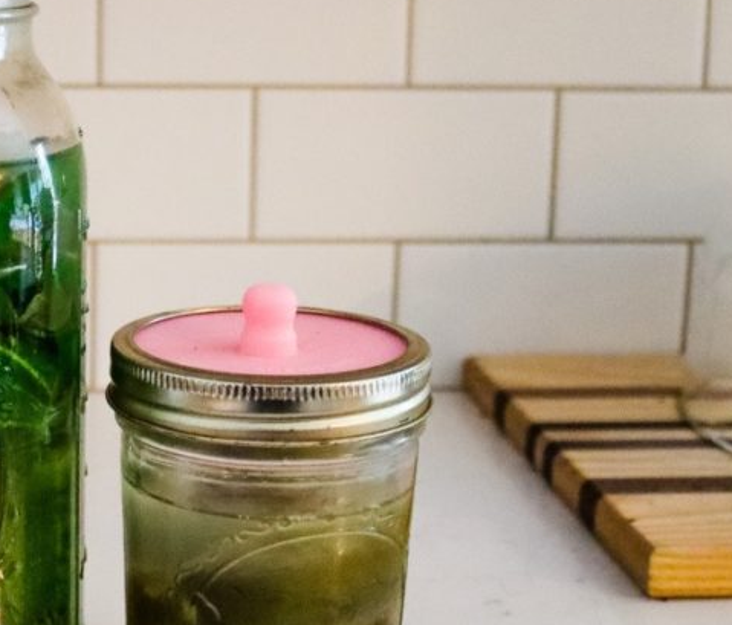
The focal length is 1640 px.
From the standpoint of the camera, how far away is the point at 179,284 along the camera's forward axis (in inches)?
42.2

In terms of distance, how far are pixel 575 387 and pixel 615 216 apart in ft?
0.42

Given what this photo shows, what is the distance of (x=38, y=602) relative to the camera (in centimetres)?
59

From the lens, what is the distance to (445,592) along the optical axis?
2.63ft

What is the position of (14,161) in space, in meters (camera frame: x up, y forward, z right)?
(0.05, 0.55, -0.12)

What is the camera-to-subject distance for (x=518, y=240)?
1107 mm

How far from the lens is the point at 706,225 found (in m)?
1.13

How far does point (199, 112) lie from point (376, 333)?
482 millimetres

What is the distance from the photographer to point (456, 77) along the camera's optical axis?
1.07m

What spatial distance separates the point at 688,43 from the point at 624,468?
0.32 m

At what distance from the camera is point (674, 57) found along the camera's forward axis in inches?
42.9

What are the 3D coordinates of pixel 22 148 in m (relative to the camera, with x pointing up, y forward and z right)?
(0.06, 0.56, -0.12)

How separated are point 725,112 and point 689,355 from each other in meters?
0.16

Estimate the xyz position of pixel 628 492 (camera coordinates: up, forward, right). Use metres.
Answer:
(-0.09, 0.88, 0.14)

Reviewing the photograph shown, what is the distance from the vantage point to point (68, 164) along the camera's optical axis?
1.89ft

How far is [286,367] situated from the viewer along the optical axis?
550 millimetres

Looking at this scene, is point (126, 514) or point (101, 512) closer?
point (126, 514)

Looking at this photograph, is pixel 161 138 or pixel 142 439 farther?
pixel 161 138

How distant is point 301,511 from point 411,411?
0.16 feet

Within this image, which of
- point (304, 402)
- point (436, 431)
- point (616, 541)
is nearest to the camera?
point (304, 402)

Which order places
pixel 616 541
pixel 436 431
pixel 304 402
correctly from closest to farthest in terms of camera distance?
pixel 304 402, pixel 616 541, pixel 436 431

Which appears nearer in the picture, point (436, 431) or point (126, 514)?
point (126, 514)
